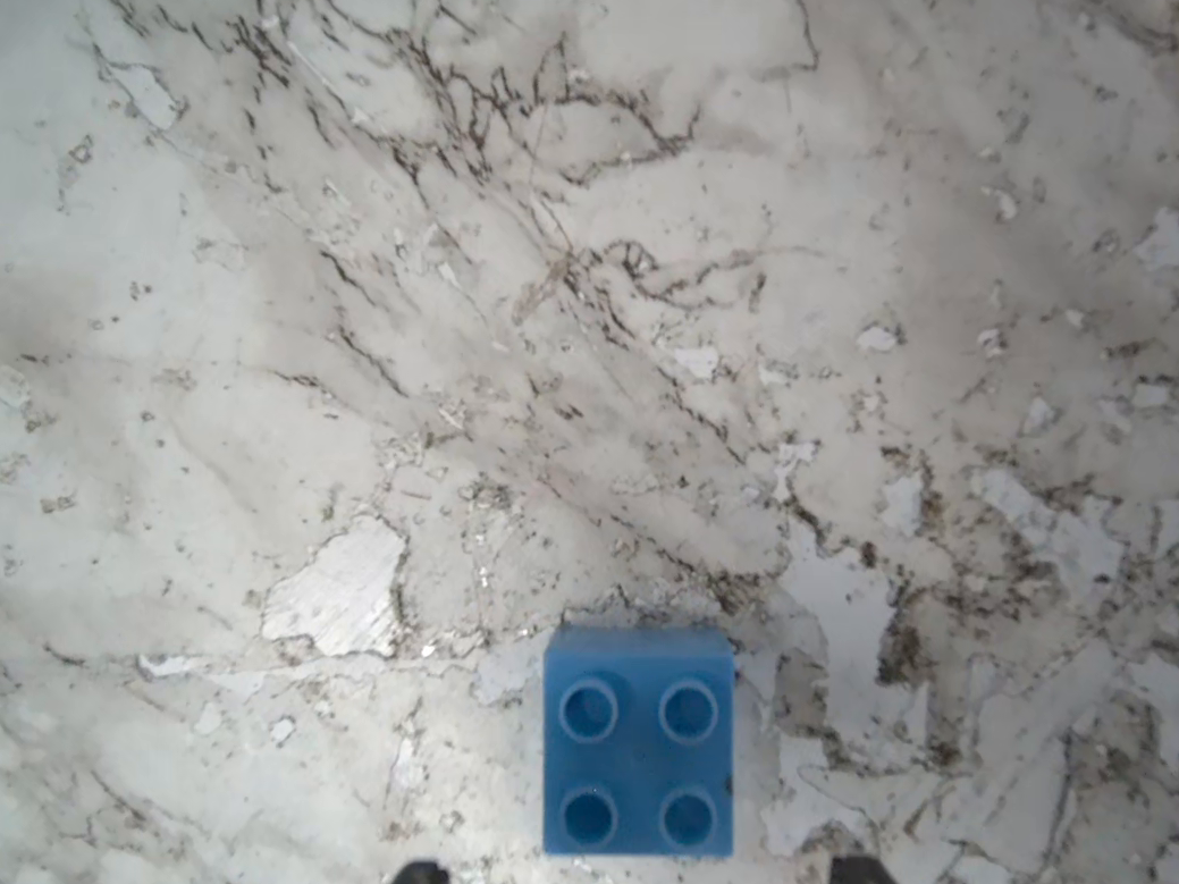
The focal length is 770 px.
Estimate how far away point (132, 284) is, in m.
0.146
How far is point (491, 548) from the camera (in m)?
0.145
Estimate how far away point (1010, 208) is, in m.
0.142
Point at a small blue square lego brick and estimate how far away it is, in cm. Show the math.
Position in the image: (639, 690)
Endpoints: (545, 741), (732, 743)
Size in the image = sqrt((732 - 545)**2 + (743 - 741)**2) = 187 px
Real size ~ 3.1 cm
Distance from the camera = focal length * real size / size in the image = 770 * 3.1 / 187 = 12.8 cm
